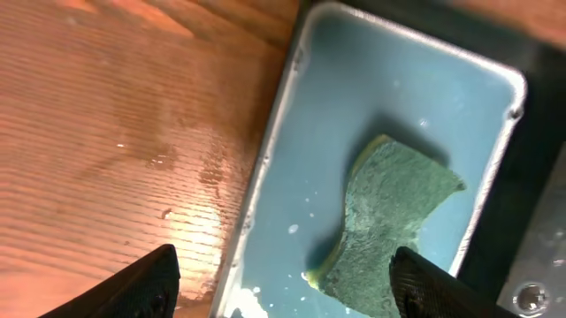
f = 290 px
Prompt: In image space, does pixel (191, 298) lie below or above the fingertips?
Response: Below.

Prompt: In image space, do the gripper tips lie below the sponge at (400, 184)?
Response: Yes.

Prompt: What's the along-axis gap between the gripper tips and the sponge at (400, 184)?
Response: About 0.089 metres.

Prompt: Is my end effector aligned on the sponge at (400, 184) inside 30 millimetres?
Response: No.

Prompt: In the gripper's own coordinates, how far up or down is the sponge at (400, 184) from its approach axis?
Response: 0.024 metres down.

